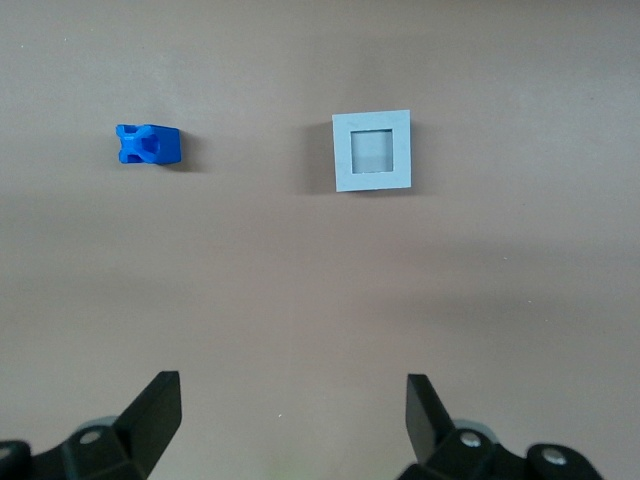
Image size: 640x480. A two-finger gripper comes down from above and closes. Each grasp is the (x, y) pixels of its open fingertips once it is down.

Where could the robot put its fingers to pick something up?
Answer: [[136, 120], [139, 169]]

